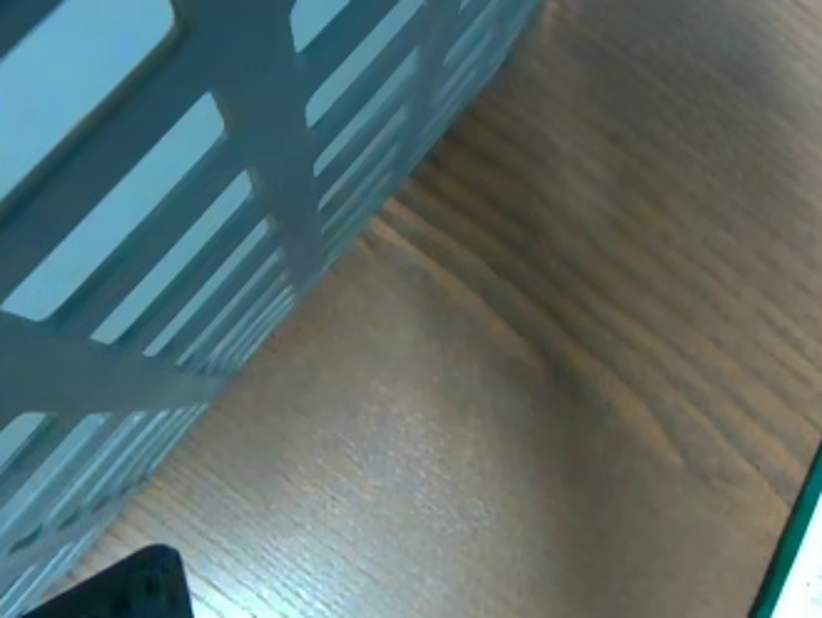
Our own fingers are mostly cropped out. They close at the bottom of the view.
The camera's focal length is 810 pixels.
How far is the grey basket at (198, 118) from the end of the gripper fingers (millimeters)? 62
